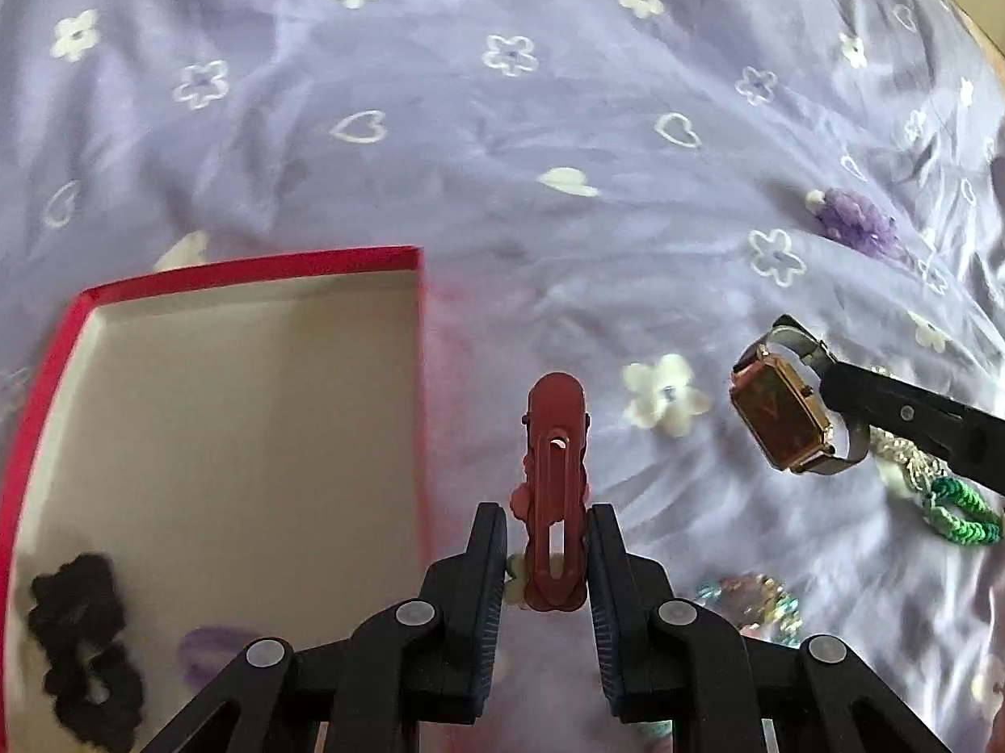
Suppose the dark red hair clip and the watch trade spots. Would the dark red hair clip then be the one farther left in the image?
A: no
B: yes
A
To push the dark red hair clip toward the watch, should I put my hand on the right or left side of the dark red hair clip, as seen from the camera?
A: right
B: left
B
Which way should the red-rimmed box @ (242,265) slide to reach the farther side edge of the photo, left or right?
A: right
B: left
A
